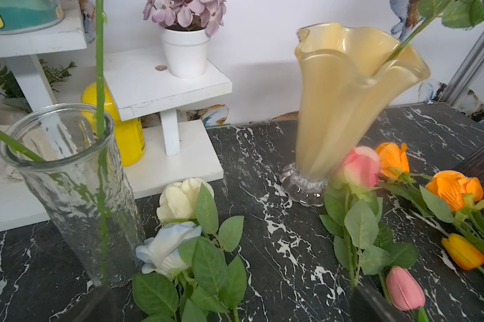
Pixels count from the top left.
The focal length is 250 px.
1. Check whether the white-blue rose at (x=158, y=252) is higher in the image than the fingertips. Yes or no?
Yes.
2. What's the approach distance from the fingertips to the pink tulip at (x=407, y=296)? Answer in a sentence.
The forward distance from the fingertips along the tool axis to the pink tulip at (x=407, y=296) is 0.128 meters.
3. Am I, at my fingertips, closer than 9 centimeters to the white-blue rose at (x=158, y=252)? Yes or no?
No
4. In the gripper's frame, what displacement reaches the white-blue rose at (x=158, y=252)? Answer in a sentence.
Using the gripper's own axes, the move from the fingertips to the white-blue rose at (x=158, y=252) is 0.086 meters to the left, 0.129 meters down and 0.146 meters forward.
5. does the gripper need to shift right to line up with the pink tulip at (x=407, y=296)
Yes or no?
Yes
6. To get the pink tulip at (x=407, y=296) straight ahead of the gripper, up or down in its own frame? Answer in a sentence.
For pointing at the pink tulip at (x=407, y=296), the required vertical shift in gripper coordinates is down.
